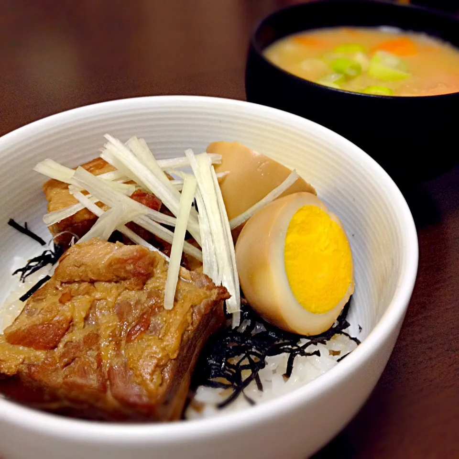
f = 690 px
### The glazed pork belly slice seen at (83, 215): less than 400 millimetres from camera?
yes

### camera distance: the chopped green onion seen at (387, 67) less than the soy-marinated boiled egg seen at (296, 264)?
no

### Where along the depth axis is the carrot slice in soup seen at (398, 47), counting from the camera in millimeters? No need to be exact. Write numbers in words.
three hundred fifty-six millimetres

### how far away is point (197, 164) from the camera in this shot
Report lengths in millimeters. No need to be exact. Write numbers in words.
two hundred eighty-five millimetres

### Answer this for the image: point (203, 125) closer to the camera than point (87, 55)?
yes

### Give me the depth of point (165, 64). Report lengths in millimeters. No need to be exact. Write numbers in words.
four hundred twenty-one millimetres

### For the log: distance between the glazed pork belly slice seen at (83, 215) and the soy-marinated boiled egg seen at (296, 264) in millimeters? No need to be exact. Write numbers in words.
eighty-six millimetres

